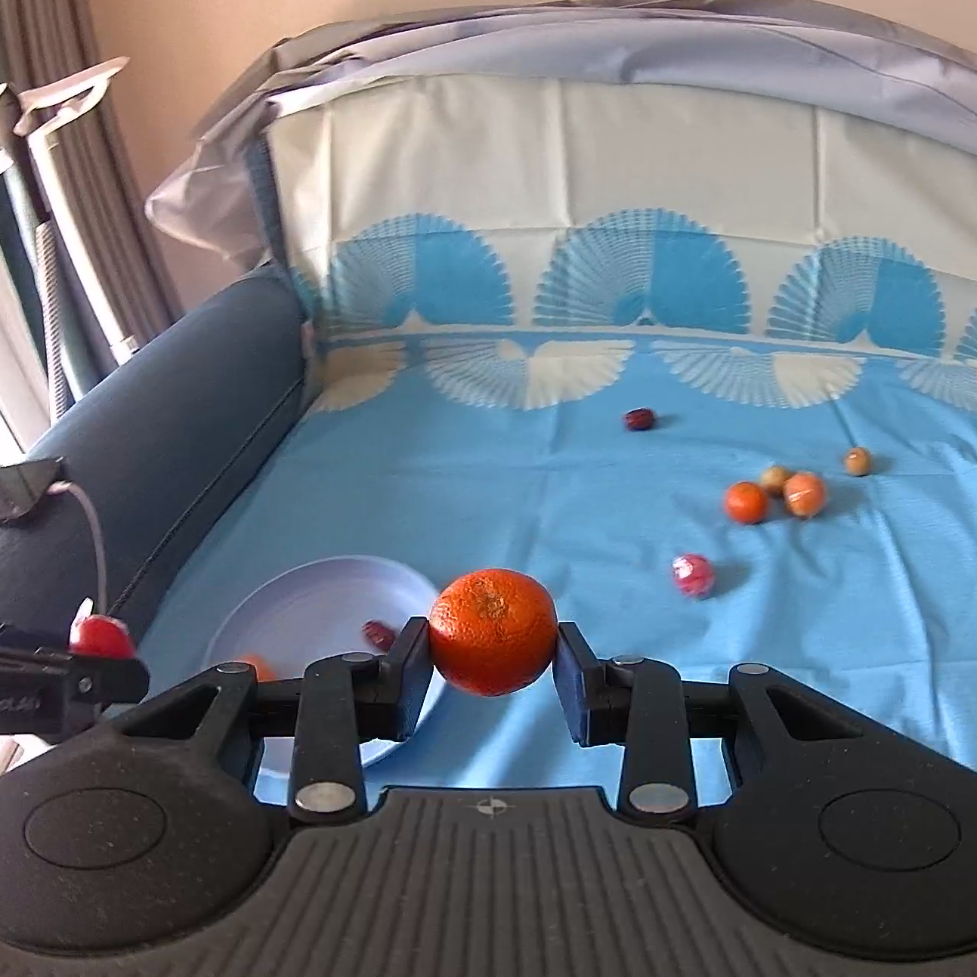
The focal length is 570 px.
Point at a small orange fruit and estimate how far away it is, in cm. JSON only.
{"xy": [492, 627], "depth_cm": 13.1}
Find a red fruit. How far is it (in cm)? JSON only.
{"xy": [97, 634], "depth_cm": 18.3}
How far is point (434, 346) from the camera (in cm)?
73.5
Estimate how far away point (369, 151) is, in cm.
61.9
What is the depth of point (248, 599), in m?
0.429
